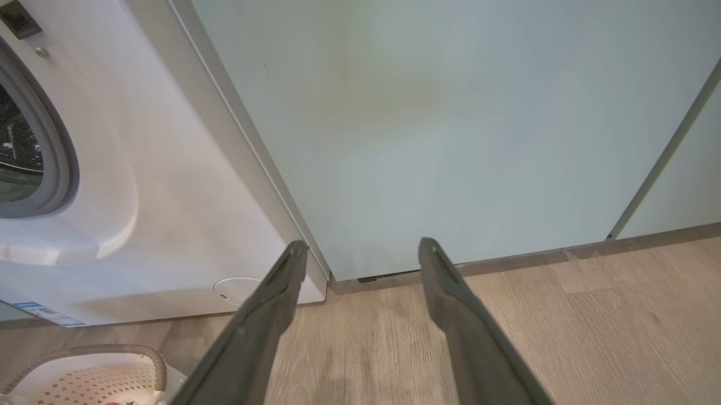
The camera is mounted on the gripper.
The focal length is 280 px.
Is the spot at x=154, y=283 further away from the camera than the spot at x=93, y=125?
a) Yes b) No
=> a) Yes
Find out if the spot at x=529, y=203 is farther than 510 millimetres from the camera
a) Yes b) No
=> b) No
Distance, the spot at x=533, y=265 to the spot at x=529, y=203?
a) 218 millimetres b) 146 millimetres
=> a) 218 millimetres
How far away does the spot at x=533, y=265 sit from the point where this was shot?
a) 486 millimetres b) 225 millimetres
=> a) 486 millimetres
Distance, the spot at x=101, y=335 to the spot at x=154, y=283?
a) 212 millimetres b) 304 millimetres
=> b) 304 millimetres
